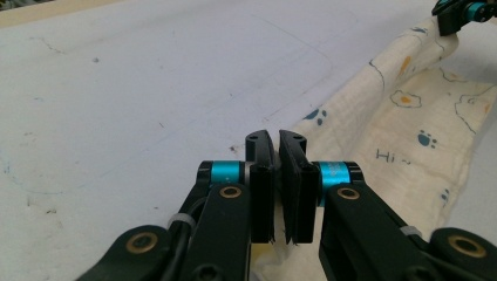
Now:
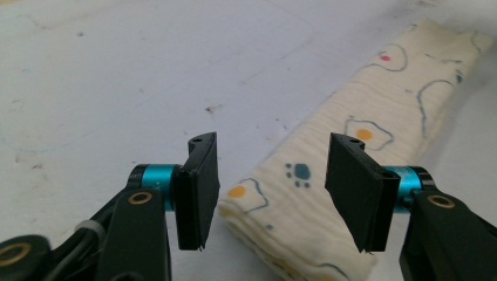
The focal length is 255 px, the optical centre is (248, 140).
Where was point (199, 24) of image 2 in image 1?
[218, 53]
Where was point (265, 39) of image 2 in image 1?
[285, 72]
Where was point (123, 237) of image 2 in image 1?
on the gripper
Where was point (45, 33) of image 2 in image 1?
[59, 58]
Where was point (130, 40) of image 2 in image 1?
[148, 68]
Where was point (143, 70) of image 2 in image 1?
[163, 102]
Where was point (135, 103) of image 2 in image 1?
[155, 139]
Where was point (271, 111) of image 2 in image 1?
hidden
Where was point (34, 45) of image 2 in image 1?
[48, 70]
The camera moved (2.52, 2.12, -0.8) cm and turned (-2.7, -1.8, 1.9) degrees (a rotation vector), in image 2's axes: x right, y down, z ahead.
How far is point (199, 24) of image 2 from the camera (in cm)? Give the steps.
In image 1: (218, 53)
Lens distortion: small
Without the rotation = (218, 53) rotated by (2.7, 1.8, -1.9) degrees = (223, 41)
Parallax in x = 223 - 199 = 24 px
Pixels from centre = 223 - 248 = -25 px
Depth = (focal length * move right - pixels from centre * move ahead) / parallax = (255 * 2.52 - (-25) * (-0.8)) / 24 = (642.6 - 20) / 24 = 622.6 / 24 = 25.9 cm
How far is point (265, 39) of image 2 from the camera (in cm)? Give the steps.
In image 1: (285, 72)
Lens distortion: small
Without the rotation = (285, 72) rotated by (2.7, 1.8, -1.9) degrees = (291, 57)
Parallax in x = 291 - 265 = 26 px
Pixels from centre = 291 - 248 = 43 px
Depth = (focal length * move right - pixels from centre * move ahead) / parallax = (255 * 2.52 - 43 * (-0.8)) / 26 = (642.6 - (-34.4)) / 26 = 677 / 26 = 26.0 cm
